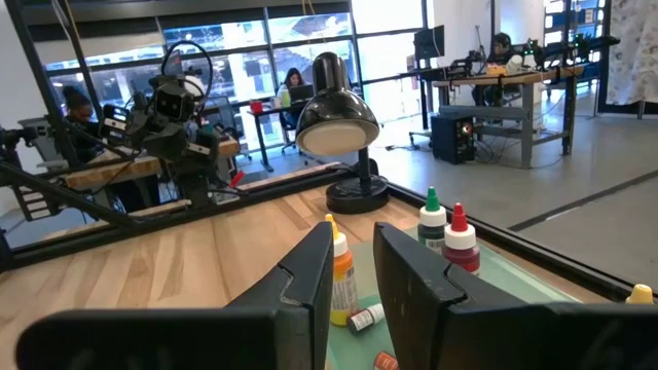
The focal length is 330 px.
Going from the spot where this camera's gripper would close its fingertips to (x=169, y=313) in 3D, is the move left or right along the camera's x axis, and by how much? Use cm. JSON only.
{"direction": "left", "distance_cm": 2.8}

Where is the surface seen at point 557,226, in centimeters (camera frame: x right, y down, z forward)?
(148.6, 27.5, 212.3)

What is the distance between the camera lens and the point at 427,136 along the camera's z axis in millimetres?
3902

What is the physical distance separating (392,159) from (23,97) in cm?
354.7

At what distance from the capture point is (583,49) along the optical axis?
3.055m

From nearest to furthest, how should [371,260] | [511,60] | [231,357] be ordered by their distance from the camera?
[231,357], [371,260], [511,60]

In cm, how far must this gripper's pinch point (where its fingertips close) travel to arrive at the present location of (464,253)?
23.5

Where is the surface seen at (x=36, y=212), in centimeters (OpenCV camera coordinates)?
(-132.0, 13.0, 150.3)

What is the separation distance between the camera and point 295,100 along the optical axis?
353.4 centimetres

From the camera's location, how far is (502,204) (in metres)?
2.528

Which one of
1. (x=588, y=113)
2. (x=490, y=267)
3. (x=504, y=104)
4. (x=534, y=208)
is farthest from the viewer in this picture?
(x=588, y=113)

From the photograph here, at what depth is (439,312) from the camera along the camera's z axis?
6.4cm

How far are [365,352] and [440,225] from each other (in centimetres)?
14.8

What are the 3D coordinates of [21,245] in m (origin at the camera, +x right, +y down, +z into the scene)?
(-0.628, 0.126, 0.680)

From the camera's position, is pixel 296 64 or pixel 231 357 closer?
pixel 231 357

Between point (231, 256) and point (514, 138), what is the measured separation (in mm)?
3404

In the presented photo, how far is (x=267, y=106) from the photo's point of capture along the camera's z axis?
3.823 metres

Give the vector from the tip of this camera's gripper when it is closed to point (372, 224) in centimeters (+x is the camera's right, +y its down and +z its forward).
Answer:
(6.8, 5.1, 46.1)

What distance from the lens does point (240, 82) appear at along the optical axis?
13.149 feet

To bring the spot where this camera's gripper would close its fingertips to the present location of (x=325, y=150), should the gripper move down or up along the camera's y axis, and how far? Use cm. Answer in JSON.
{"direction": "up", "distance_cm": 7.0}

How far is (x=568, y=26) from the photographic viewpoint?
3.679 meters

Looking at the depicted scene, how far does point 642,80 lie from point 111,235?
17.229 feet

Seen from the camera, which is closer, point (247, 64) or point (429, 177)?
point (429, 177)

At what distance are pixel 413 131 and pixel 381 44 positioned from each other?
4.158 feet

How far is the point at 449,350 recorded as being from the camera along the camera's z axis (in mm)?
61

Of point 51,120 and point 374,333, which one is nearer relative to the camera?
point 374,333

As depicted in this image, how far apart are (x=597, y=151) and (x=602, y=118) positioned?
1.578 m
